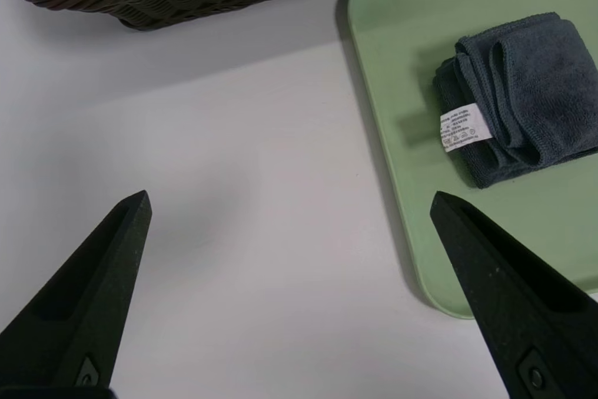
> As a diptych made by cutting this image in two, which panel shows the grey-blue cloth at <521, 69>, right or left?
right
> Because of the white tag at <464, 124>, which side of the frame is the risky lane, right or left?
right
